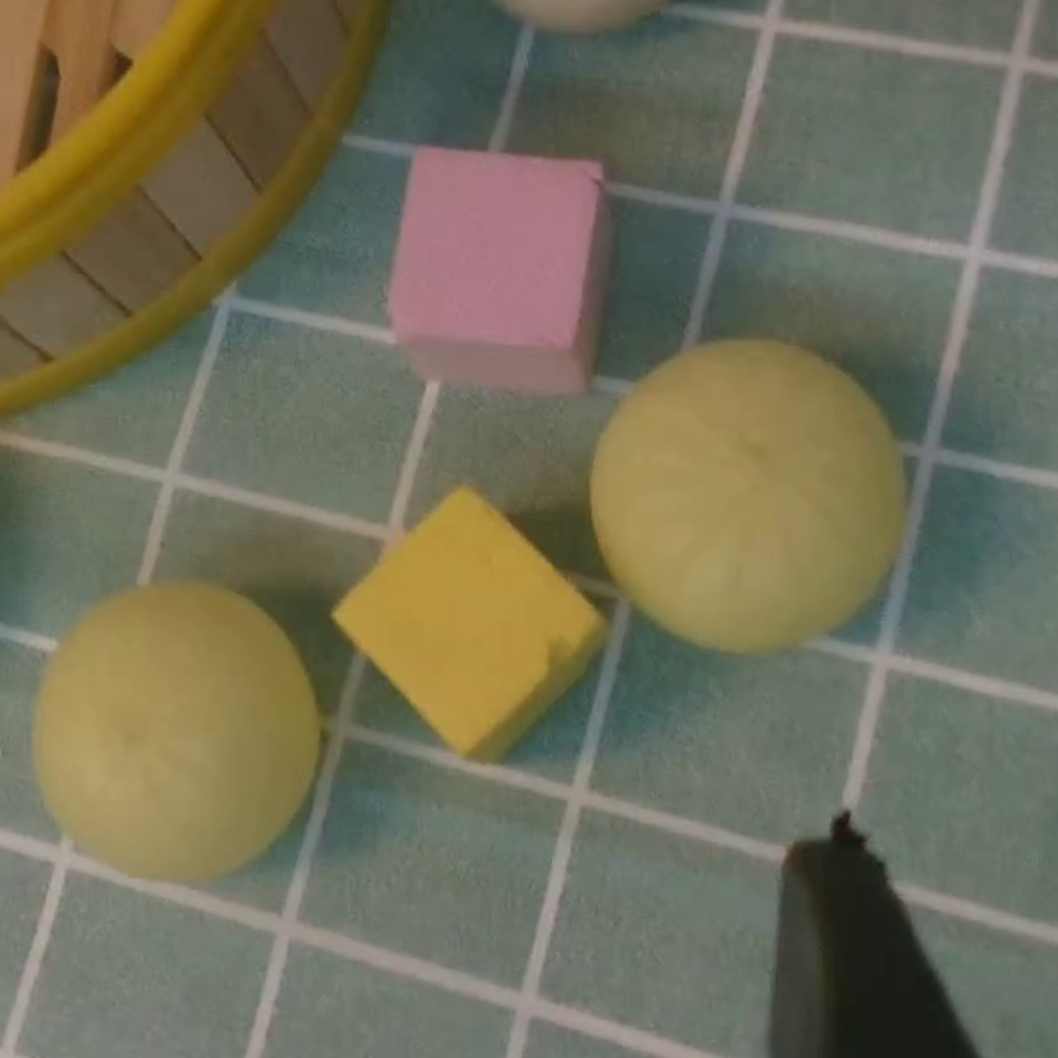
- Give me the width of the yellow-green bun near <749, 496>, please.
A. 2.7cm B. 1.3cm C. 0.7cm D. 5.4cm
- D
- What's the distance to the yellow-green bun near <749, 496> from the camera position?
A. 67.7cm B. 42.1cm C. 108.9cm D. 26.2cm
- D
